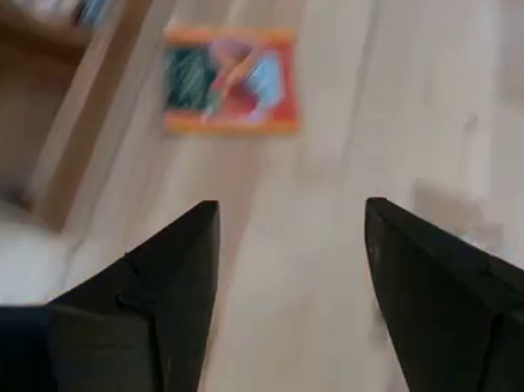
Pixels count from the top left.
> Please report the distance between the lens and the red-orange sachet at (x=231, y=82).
257 millimetres
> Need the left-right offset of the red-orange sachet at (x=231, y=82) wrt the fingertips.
Left 24 millimetres
